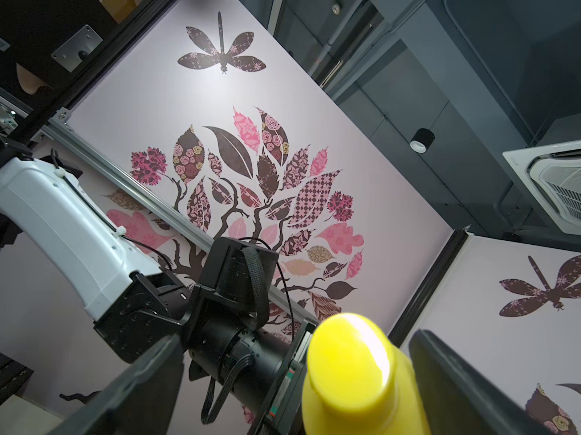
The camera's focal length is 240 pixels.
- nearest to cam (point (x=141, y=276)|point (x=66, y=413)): Point (x=141, y=276).
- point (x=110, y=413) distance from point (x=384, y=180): 75 cm.
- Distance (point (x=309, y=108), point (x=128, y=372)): 68 cm.
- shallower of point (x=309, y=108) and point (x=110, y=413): Point (x=110, y=413).
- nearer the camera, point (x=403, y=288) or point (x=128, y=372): Point (x=128, y=372).
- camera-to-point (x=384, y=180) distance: 72 cm.
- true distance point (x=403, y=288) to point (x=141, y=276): 74 cm.
